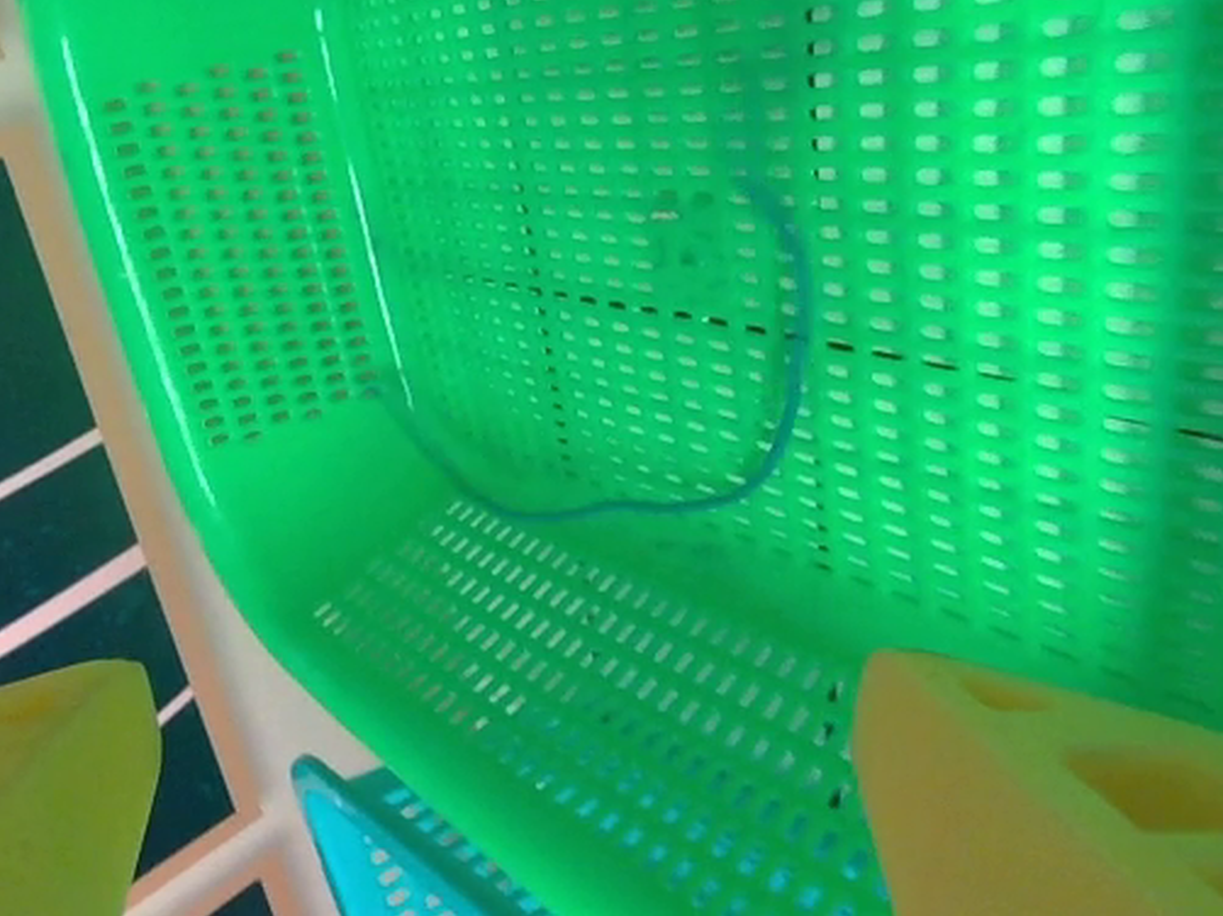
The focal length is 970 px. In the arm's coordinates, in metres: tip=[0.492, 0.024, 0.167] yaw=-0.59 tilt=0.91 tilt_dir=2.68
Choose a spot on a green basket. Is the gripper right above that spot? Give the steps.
Green basket: at (191, 244)
Where the gripper would land: (1144, 258)
Offset right in the picture ≈ -0.256 m
Offset up in the picture ≈ -0.067 m
Picture right, in the arm's axes = (cos(yaw), sin(yaw)) = (cos(-0.59), sin(-0.59)) = (0.831, -0.556)
Picture up, in the arm's axes = (-sin(yaw), cos(yaw)) = (0.556, 0.831)
Move = offset right * picture right + offset up * picture up = -0.256 * (0.831, -0.556) + (-0.067) * (0.556, 0.831) = (-0.250, 0.087) m
Goal = tip + move = (0.492, 0.024) + (-0.250, 0.087) = (0.242, 0.111) m
Length of the move = sqrt((-0.250)^2 + 0.087^2) = 0.265 m
Lined up (within 0.02 m)? 0.265 >= 0.02, so no
